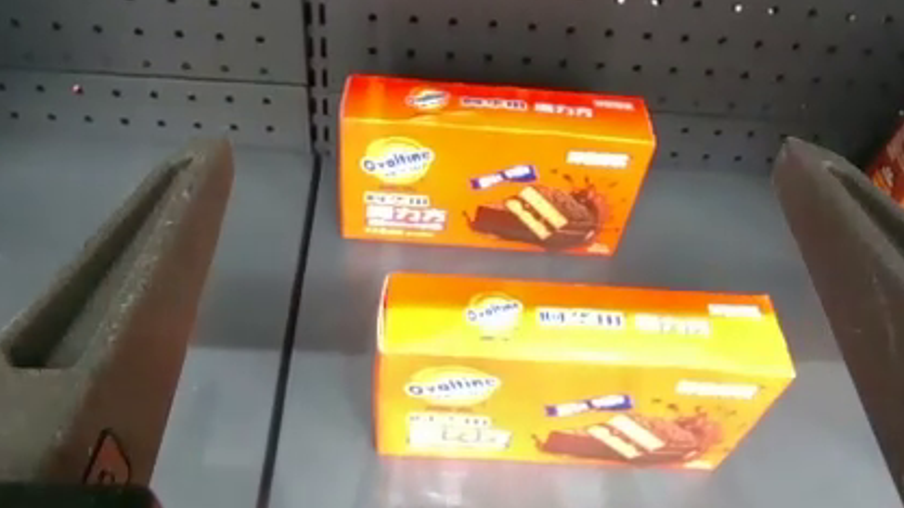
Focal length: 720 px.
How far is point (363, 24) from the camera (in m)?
0.45
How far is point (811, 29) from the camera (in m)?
0.45
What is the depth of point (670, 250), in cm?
47.7
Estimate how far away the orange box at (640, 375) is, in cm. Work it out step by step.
Actual span: about 17.3 cm
Edges: (378, 363), (787, 382)
Apparent span = sqrt((787 - 378)^2 + (382 - 363)^2) = 409 px
Depth = focal length * actual span / apparent span = 720 * 17.3 / 409 = 30.5 cm
